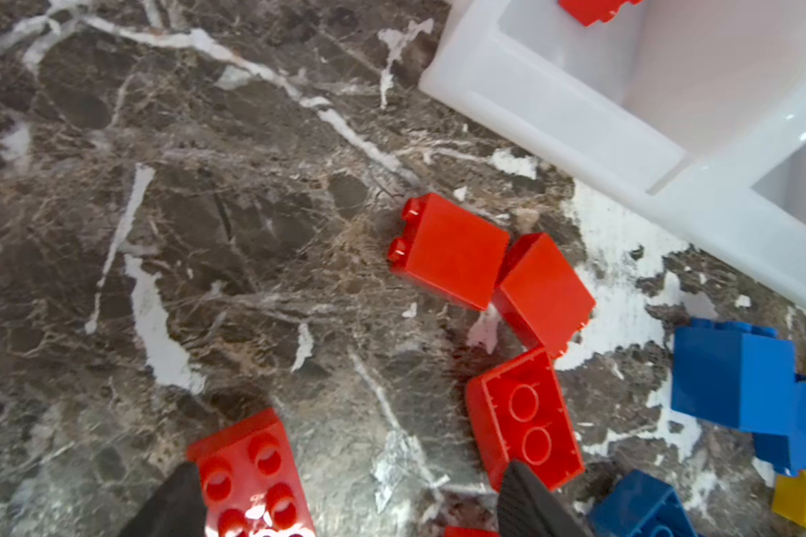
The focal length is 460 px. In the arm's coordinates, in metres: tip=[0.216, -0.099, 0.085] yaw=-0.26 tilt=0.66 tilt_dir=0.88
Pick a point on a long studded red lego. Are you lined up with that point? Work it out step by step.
Long studded red lego: at (263, 525)
Where the gripper would land if lowered vertically: (277, 400)
Error right in the picture ~ -0.007 m
Error up in the picture ~ -0.031 m
Picture right, in the arm's axes = (cos(yaw), sin(yaw)) = (cos(-0.26), sin(-0.26)) = (0.966, -0.257)
Picture up, in the arm's axes = (-sin(yaw), cos(yaw)) = (0.257, 0.966)
Move = error right * picture right + error up * picture up = -0.007 * (0.966, -0.257) + (-0.031) * (0.257, 0.966) = (-0.015, -0.028) m
Goal = tip + move = (0.216, -0.099) + (-0.015, -0.028) = (0.201, -0.127) m
Distance to move = sqrt((-0.015)**2 + (-0.028)**2) = 0.032 m
Lined up (within 0.02 m)? 0.032 >= 0.02, so no
